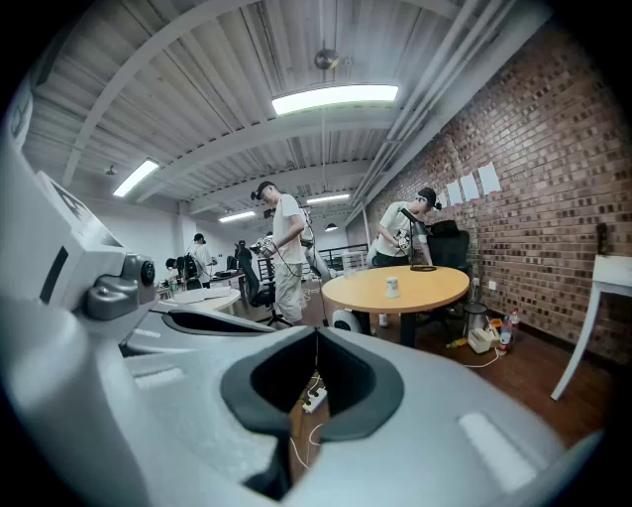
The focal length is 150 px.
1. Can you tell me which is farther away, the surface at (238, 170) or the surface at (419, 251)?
the surface at (238, 170)
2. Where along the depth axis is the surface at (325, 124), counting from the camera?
1.72 metres
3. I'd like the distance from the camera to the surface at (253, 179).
3.48 metres
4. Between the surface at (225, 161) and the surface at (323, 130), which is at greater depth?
the surface at (225, 161)
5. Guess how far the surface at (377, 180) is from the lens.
3.98 metres
